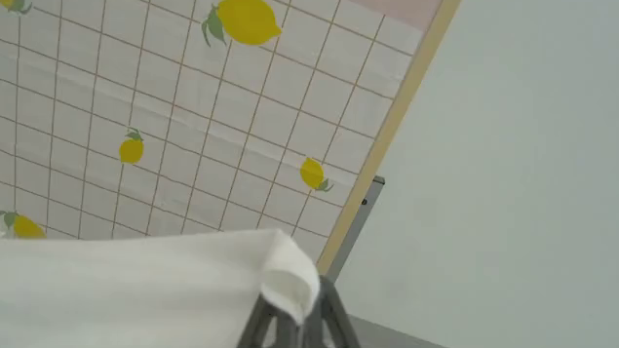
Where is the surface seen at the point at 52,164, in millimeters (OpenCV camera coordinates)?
(-355, -14, 649)

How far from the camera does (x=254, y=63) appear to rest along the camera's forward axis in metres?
0.577

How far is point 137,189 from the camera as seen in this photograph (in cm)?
65.3

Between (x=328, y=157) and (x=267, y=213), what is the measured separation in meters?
0.115

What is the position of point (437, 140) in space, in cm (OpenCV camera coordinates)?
(19.9, -4.9, 78.1)

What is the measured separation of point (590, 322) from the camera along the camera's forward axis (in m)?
0.904

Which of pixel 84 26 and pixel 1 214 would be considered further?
pixel 1 214

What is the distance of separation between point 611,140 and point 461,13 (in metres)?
0.307

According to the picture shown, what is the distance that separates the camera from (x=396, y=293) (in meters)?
0.910

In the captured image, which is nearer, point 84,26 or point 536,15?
point 84,26

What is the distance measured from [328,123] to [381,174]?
0.803 feet

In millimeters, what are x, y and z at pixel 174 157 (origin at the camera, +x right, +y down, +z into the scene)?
(-178, -21, 631)

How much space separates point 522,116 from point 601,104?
0.365 ft

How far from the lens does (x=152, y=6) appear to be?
55.9 cm

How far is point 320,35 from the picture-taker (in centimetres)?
56.0

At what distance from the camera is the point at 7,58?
0.593 metres

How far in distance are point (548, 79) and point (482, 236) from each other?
0.890 feet

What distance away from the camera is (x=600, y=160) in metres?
0.774

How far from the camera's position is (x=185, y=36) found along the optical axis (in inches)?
22.42

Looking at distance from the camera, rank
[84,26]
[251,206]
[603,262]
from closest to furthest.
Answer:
[84,26] → [251,206] → [603,262]

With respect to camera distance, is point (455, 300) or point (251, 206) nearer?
point (251, 206)

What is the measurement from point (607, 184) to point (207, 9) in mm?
664

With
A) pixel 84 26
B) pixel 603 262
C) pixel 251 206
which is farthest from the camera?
pixel 603 262
